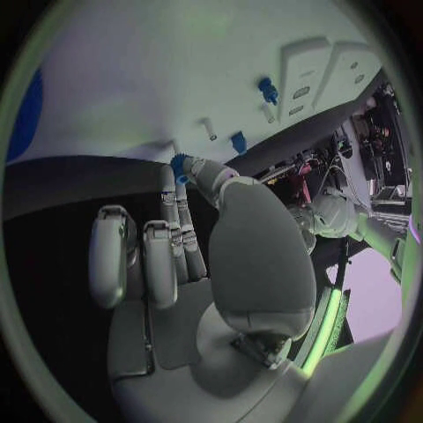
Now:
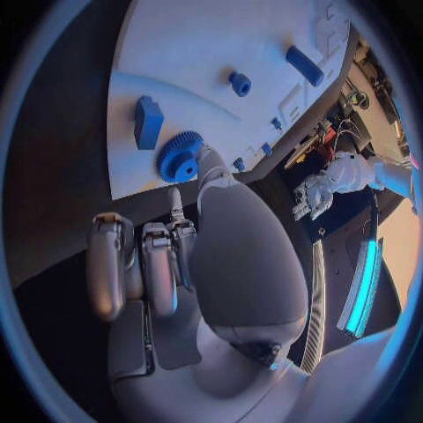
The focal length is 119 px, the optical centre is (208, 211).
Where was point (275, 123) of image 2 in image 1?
[266, 90]
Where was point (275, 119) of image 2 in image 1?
[268, 81]
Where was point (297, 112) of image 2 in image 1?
[302, 104]
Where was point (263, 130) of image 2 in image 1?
[240, 94]
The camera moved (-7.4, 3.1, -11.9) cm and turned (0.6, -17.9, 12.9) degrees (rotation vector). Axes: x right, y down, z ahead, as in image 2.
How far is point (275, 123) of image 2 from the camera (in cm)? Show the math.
In image 1: (266, 90)
Lens distortion: too large to triangulate
Estimated depth ≈ 18.5 cm
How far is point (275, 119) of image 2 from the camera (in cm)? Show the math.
In image 1: (268, 81)
Lens distortion: too large to triangulate
Estimated depth ≈ 18.0 cm
